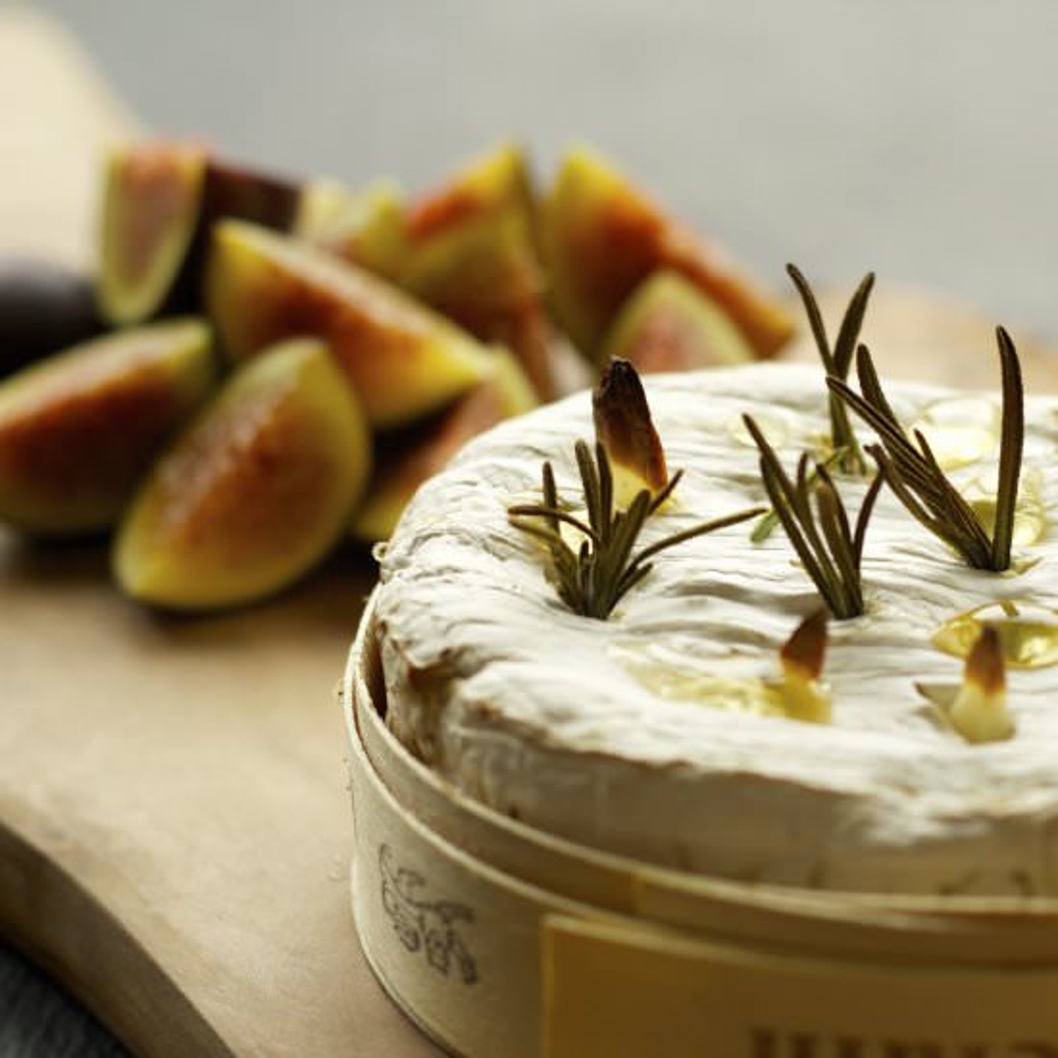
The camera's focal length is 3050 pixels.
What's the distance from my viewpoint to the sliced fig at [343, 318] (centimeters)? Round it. 48 cm
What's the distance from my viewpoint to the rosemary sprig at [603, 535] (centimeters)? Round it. 33 cm
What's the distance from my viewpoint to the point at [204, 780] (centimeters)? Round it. 40 cm
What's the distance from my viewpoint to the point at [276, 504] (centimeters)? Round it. 46 cm
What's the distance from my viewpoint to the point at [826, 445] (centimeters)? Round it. 36 cm
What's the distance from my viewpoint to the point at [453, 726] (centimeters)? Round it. 32 cm
